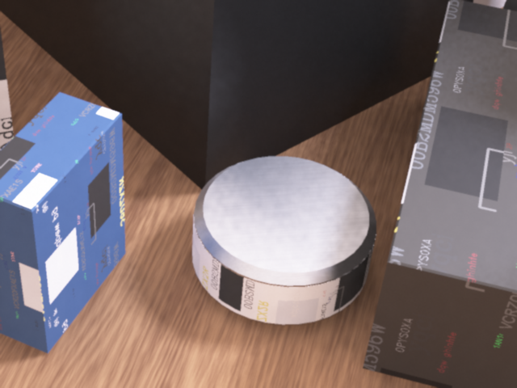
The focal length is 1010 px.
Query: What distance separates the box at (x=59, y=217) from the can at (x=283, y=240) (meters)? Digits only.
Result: 0.103
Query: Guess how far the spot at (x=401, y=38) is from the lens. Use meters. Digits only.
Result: 0.563
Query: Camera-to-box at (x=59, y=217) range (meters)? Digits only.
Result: 0.403
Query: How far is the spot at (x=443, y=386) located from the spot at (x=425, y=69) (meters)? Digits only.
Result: 0.228
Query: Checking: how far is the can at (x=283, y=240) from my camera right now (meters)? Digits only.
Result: 0.450
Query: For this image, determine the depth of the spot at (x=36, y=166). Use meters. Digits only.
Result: 0.397
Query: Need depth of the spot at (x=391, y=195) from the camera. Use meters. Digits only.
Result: 0.529
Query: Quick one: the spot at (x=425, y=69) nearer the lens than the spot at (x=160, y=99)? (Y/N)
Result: N
